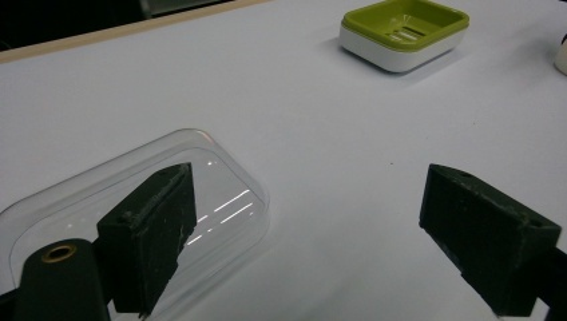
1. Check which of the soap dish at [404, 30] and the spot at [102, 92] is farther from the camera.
soap dish at [404, 30]
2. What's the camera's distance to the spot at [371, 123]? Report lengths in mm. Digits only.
247
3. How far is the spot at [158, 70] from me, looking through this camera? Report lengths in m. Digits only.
0.298
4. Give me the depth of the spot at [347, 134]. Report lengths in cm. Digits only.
23.7
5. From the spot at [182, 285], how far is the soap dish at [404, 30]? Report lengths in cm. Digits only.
36.3
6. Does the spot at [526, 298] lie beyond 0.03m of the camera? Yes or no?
Yes.
